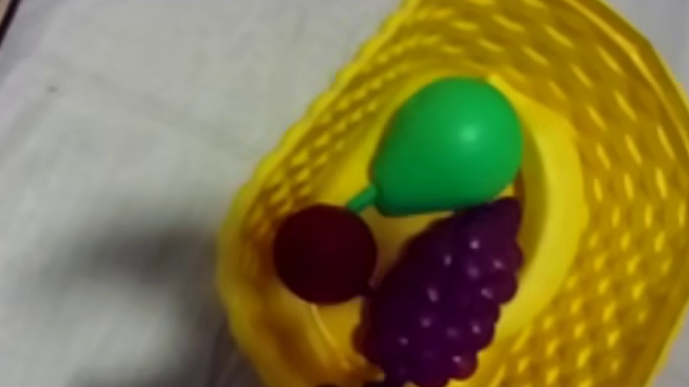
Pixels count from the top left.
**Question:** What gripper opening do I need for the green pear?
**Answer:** 7.0 centimetres

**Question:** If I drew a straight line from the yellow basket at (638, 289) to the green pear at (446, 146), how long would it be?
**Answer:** 11.7 centimetres

